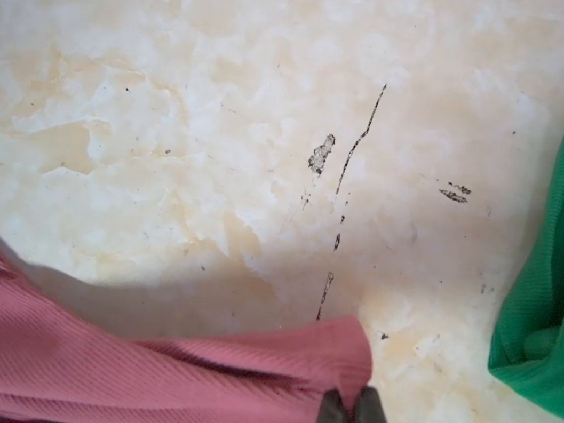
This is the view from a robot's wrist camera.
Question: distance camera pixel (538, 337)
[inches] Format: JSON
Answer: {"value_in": 5.6}

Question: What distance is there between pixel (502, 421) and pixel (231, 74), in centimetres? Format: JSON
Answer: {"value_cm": 22.5}

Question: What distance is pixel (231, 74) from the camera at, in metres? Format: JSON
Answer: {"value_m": 0.219}

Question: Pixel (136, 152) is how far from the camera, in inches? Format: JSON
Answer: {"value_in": 8.7}

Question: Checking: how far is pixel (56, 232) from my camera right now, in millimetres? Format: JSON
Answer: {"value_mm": 222}

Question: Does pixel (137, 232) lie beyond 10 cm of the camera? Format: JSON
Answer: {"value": true}

